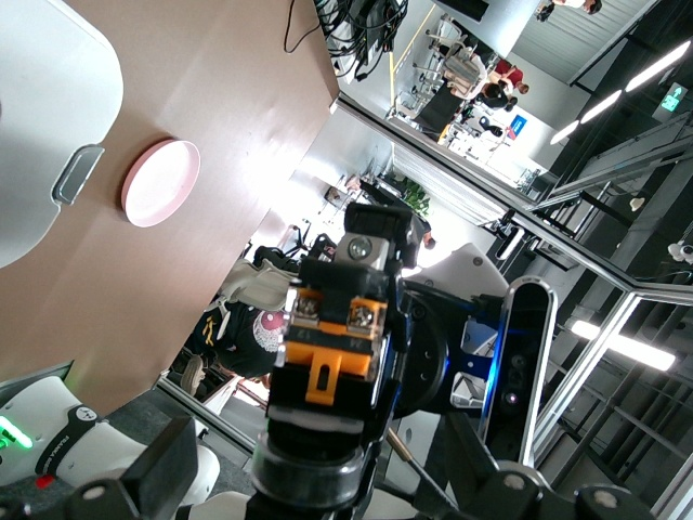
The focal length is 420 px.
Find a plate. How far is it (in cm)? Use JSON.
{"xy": [159, 181], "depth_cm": 81.5}
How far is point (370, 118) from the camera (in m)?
1.581
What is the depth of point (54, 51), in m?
0.319
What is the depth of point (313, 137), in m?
1.527
